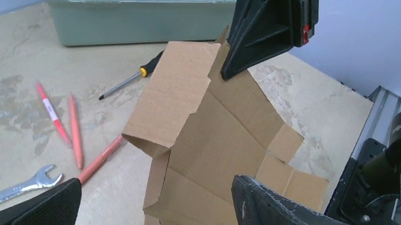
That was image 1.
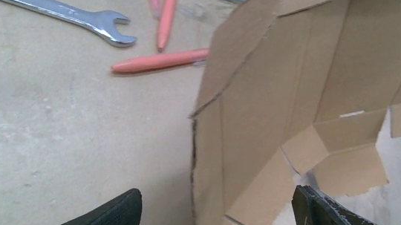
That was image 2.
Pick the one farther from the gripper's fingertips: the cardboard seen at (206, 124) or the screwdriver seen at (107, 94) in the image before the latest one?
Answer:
screwdriver
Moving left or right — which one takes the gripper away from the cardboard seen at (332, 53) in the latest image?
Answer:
left
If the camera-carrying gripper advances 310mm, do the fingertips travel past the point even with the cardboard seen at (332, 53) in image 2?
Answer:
Yes
